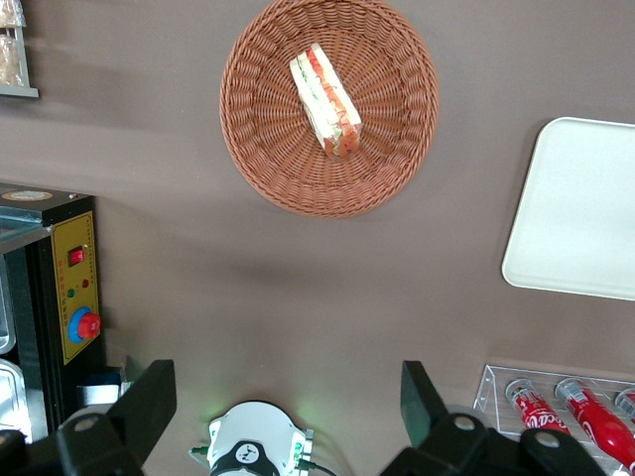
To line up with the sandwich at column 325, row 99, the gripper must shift right.
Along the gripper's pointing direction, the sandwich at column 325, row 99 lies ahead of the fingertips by 33.0 centimetres.
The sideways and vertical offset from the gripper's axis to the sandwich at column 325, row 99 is 2.1 centimetres to the right and 17.2 centimetres up.
